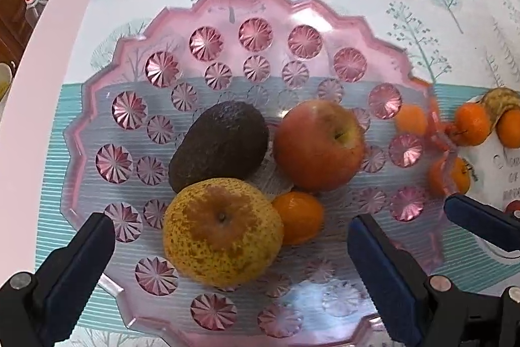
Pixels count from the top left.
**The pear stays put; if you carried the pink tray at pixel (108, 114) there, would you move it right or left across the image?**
right

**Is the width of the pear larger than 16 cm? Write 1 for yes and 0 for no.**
0

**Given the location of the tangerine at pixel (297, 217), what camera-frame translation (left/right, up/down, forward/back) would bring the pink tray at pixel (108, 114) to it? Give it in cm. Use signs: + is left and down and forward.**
(-13.5, 7.0, -1.9)

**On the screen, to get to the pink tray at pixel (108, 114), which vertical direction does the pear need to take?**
up

